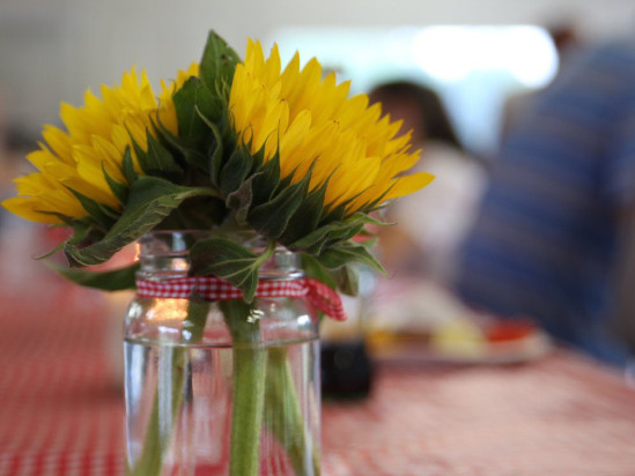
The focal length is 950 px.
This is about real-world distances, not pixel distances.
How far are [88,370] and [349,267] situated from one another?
64 cm

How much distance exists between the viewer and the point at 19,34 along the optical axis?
7970 millimetres

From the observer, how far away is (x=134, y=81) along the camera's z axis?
1.43 feet

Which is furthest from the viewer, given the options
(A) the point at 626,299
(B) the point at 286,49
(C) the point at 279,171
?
(B) the point at 286,49

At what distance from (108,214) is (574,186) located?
165 centimetres

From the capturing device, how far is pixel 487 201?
84.2 inches

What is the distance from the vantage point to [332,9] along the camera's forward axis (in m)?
7.21

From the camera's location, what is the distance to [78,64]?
7.29m

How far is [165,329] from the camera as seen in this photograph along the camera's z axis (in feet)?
1.44

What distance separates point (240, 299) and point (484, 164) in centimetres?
377

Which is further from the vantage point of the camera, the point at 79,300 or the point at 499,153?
the point at 499,153

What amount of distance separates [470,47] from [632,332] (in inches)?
251

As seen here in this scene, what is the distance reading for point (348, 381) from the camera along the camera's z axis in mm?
890

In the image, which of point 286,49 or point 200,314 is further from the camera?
point 286,49

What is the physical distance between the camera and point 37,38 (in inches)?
314

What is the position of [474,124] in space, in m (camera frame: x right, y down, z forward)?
(1.25, -0.91, 7.79)

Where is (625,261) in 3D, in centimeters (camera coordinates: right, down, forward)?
(47, 4, 152)

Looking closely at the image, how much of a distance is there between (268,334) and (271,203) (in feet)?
0.22

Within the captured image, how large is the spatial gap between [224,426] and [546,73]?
25.0 feet

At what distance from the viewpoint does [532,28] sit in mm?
7514

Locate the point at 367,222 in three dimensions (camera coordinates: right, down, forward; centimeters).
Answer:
(2, -1, 42)

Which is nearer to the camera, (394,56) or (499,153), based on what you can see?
(499,153)

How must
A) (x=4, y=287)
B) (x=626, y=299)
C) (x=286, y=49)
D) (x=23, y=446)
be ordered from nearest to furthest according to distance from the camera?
1. (x=23, y=446)
2. (x=626, y=299)
3. (x=4, y=287)
4. (x=286, y=49)
